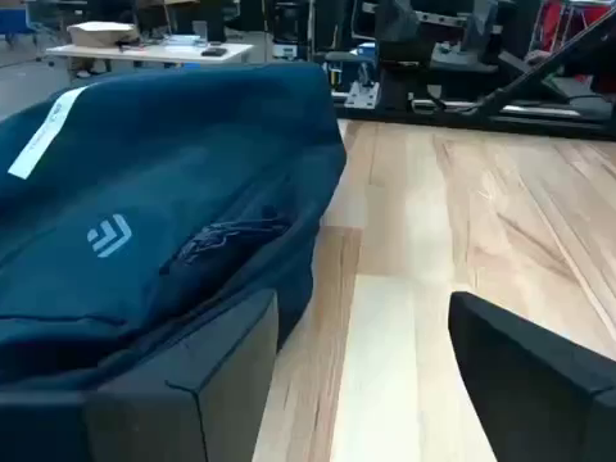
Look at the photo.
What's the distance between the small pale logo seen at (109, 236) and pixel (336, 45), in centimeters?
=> 118.1
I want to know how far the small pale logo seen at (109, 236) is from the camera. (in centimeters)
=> 25.8
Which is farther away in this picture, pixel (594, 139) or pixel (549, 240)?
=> pixel (594, 139)
